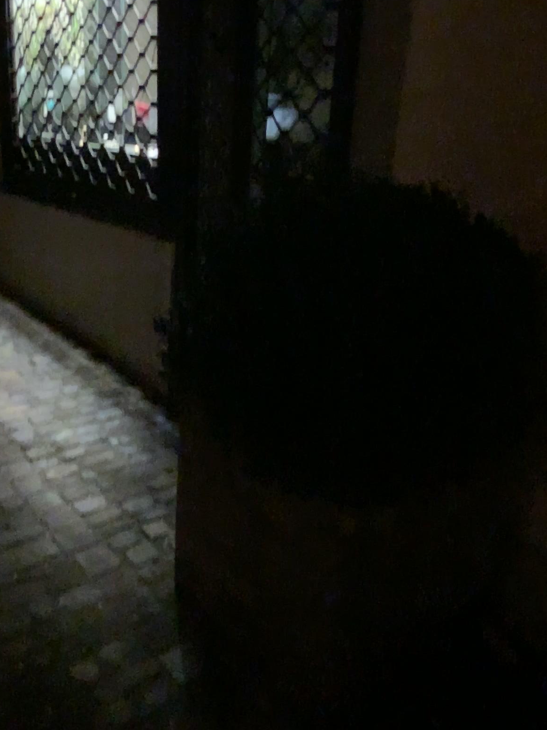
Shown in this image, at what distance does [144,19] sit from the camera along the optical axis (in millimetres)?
2772

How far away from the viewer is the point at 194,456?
1703 mm

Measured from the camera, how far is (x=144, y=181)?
9.94ft

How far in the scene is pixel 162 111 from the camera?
2.77 meters

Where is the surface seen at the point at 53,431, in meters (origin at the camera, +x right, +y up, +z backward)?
(-0.81, -0.25, -2.73)

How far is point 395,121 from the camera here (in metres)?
2.03

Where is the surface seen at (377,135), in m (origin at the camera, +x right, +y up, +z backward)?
(0.29, 0.64, -2.07)

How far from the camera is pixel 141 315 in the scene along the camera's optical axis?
3149 millimetres

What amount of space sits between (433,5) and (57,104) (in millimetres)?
2221

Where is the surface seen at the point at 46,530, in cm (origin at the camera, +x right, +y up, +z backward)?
(-66, -48, -216)

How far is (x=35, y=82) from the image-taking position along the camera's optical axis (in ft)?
11.8

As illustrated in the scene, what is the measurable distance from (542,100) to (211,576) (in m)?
1.34

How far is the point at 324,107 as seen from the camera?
2.15 metres

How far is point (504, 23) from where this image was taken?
1.71m
